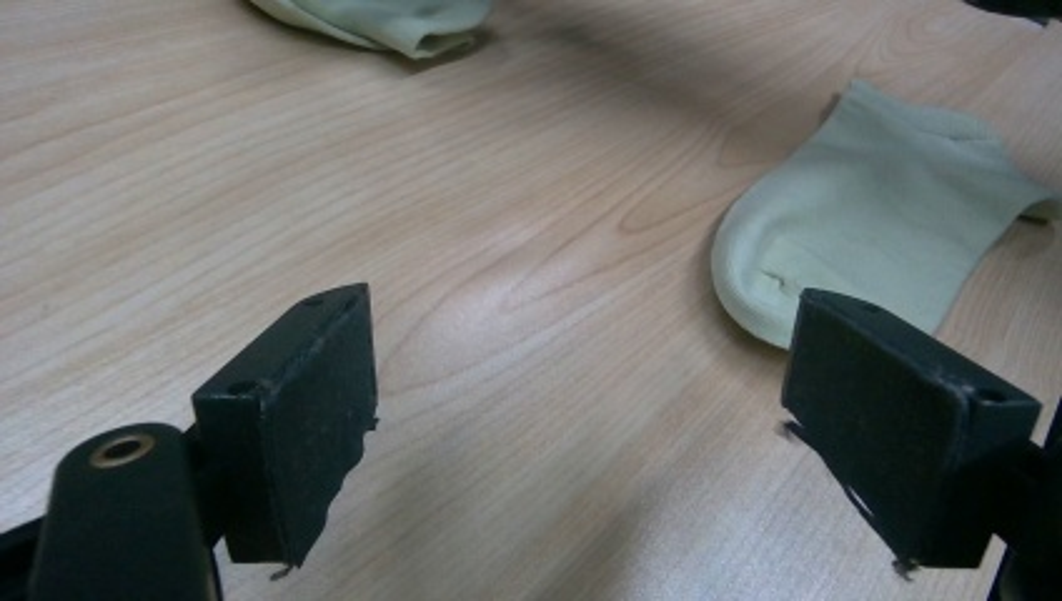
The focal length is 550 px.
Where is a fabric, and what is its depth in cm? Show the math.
Pixel: (872, 221)
Opposite edges: (794, 156), (946, 308)
Apparent size = sqrt((946 - 794)^2 + (308 - 156)^2) = 215 px
Actual size: about 7.6 cm
Depth = focal length * actual size / apparent size = 550 * 7.6 / 215 = 19.4 cm
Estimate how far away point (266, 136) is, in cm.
16.6
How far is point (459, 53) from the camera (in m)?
0.212
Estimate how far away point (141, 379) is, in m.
0.116
